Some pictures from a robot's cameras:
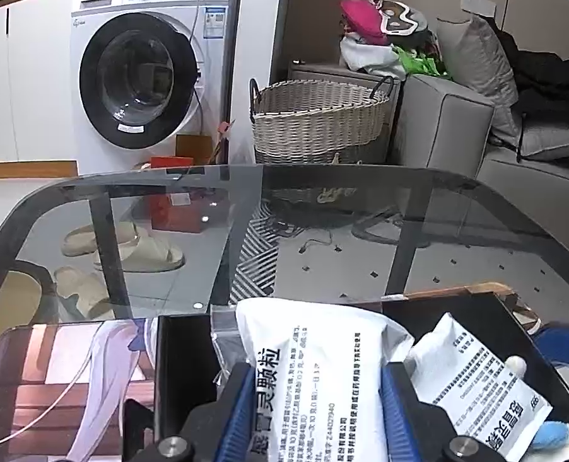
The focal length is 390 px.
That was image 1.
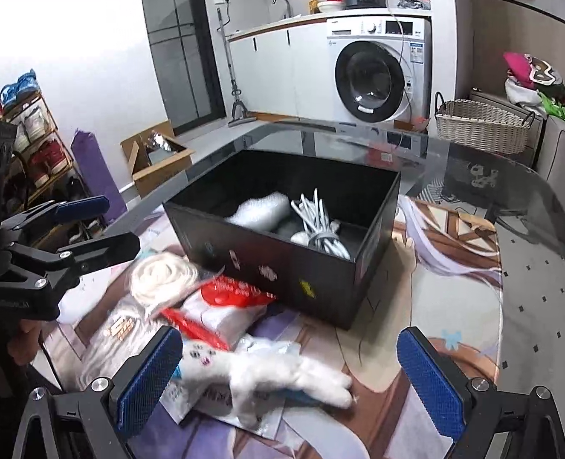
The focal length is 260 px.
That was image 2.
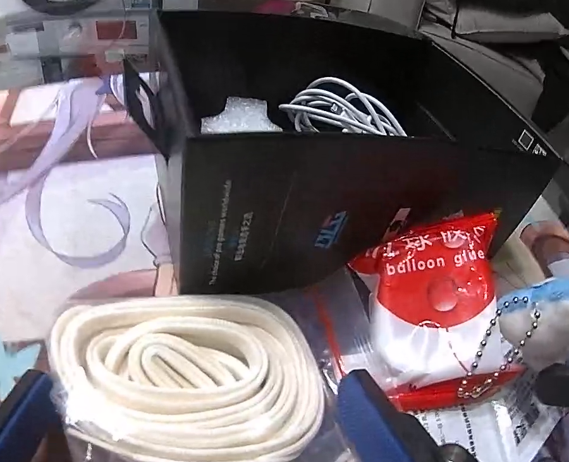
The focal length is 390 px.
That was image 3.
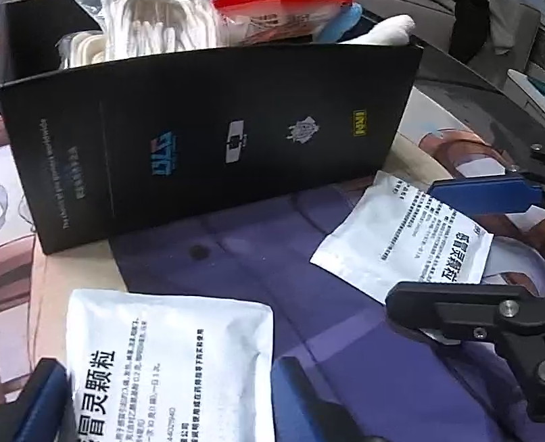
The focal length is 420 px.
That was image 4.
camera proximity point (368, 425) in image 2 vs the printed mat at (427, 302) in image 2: point (368, 425) in image 2
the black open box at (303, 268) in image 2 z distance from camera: 15.8 cm
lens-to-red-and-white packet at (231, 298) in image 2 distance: 18.3 cm
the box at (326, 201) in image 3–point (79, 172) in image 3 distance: 12.8 cm
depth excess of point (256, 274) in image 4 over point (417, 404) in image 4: 2.7 cm
